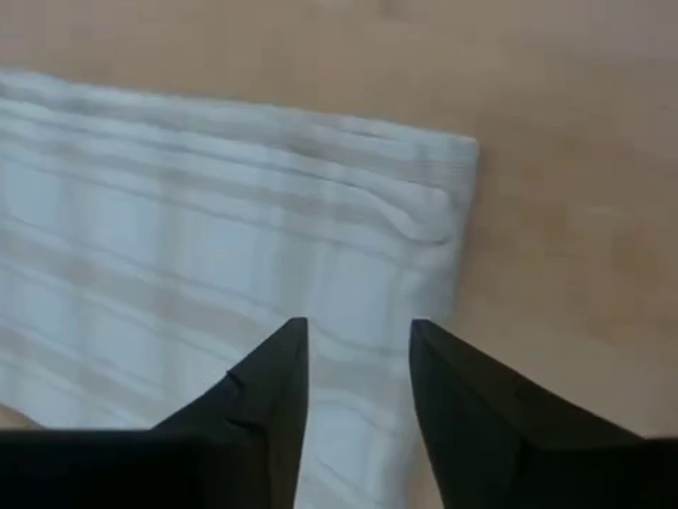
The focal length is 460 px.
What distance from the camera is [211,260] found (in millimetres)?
242

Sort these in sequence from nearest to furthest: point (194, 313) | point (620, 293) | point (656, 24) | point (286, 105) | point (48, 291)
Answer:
1. point (656, 24)
2. point (620, 293)
3. point (286, 105)
4. point (194, 313)
5. point (48, 291)

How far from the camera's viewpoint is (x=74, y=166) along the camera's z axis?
266 millimetres

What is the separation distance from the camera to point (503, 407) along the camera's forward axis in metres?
0.066

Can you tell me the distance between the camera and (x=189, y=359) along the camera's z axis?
27.3 centimetres

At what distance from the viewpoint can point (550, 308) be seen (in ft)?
0.581

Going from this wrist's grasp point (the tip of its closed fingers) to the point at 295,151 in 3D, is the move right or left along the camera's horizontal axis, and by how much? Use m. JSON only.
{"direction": "left", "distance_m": 0.026}

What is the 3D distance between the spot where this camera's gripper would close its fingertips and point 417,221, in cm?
9.0

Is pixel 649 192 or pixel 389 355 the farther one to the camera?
pixel 389 355

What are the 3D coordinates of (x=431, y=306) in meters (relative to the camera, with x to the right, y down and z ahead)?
(0.039, 0.022, 0.197)

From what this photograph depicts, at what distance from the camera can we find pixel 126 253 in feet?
0.877

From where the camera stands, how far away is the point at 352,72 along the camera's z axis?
184 mm

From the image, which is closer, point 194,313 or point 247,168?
point 247,168

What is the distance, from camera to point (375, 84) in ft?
0.598

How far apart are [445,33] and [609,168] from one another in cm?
7.4

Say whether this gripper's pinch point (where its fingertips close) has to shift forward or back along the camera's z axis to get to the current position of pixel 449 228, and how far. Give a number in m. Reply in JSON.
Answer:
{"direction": "forward", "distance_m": 0.076}

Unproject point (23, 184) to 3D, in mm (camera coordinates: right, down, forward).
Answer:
(-207, -46, 291)

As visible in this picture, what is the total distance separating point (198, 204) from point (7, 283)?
207 mm

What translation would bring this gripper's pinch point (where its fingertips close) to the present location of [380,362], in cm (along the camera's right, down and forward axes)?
(1.3, 3.1, 10.5)

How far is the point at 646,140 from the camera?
0.496 ft

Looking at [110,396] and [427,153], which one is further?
[110,396]

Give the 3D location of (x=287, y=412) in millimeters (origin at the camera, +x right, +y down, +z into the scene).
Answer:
(-8, 25, 71)

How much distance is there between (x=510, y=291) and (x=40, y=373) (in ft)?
1.159

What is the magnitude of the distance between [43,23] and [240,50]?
135mm

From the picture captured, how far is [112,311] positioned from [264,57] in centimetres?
19.3

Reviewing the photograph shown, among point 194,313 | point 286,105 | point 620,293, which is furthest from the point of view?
point 194,313

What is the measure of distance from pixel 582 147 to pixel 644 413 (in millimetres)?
101
